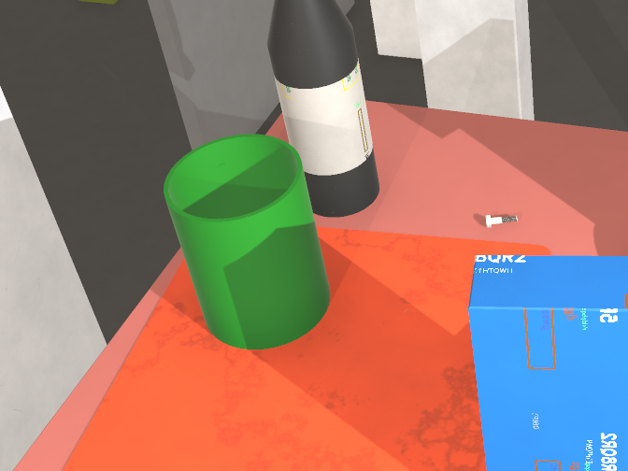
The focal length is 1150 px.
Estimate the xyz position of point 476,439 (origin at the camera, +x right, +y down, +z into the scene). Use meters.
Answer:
(0.096, 0.120, 0.676)

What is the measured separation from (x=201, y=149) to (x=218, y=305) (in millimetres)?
102

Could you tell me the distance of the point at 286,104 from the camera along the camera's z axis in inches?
31.60

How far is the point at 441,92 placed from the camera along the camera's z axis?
2312 millimetres

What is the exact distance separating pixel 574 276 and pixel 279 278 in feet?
0.827

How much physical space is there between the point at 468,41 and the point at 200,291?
5.093ft

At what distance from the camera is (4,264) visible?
4.021ft

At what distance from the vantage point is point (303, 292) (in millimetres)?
747

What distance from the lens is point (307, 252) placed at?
0.738m

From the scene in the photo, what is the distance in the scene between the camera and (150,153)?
263.1cm

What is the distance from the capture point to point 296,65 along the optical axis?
0.771 meters

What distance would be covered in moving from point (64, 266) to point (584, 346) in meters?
0.901

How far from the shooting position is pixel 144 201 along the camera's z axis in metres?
2.498

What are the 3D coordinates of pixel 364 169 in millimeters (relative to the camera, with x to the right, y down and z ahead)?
(37, -48, 838)

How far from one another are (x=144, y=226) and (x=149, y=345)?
5.473 ft

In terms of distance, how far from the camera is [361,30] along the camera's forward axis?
2.888m

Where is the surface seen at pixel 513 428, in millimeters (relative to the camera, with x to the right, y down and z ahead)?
(98, 95, 564)

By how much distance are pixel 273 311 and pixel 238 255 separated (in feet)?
0.176
